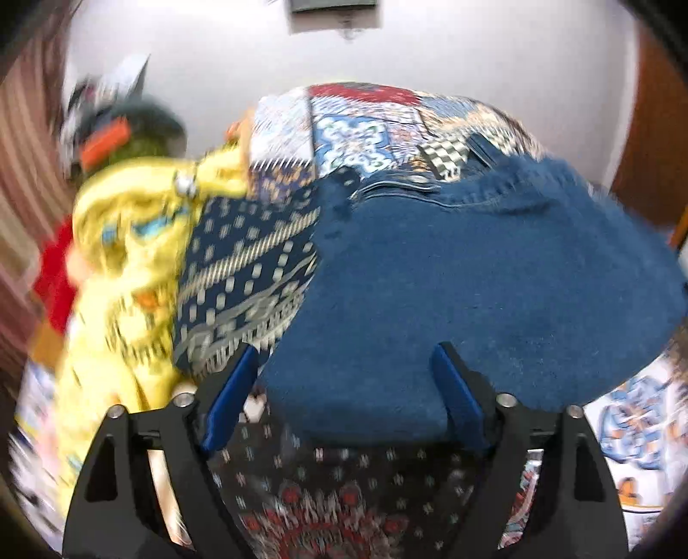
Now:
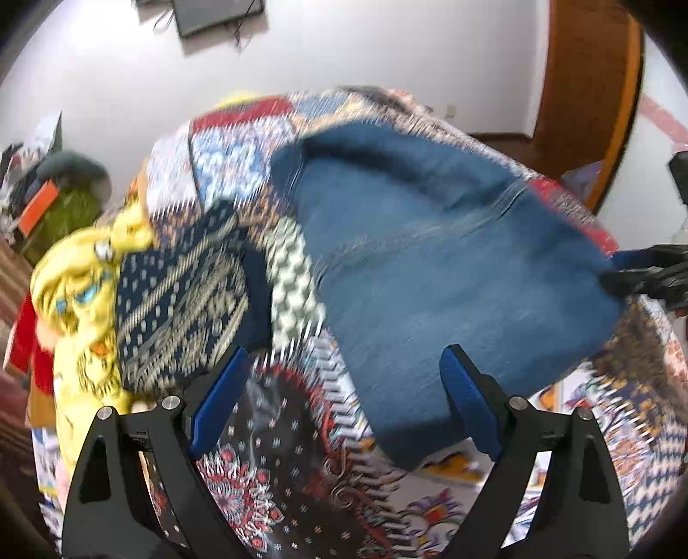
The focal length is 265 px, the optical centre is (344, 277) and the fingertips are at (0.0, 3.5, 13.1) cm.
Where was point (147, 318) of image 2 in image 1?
[238, 276]
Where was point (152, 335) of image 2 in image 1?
[243, 300]
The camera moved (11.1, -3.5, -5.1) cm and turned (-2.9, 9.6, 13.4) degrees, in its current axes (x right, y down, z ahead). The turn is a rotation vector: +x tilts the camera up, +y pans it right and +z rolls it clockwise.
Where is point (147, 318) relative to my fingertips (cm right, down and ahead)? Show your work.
Match in image 1: (238, 276)
Lens distortion: too large to triangulate
Estimated depth: about 25.1 cm
Right of the camera: about -23.6 cm
Down from the camera: about 4.9 cm
Offset = (right, down, depth) - fingertips = (-23.6, 4.9, 25.1) - (0.0, 3.5, 13.1) = (-23.6, 1.4, 12.0) cm
Between the fingers? no
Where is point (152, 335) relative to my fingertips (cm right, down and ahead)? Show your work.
Match in image 1: (243, 300)
Lens distortion: too large to triangulate
Estimated depth: about 23.8 cm
Right of the camera: about -21.9 cm
Down from the camera: about 6.5 cm
Offset = (right, down, depth) - fingertips = (-21.9, 6.5, 23.8) - (0.0, 3.5, 13.1) = (-21.9, 3.0, 10.7) cm
Between the fingers? no
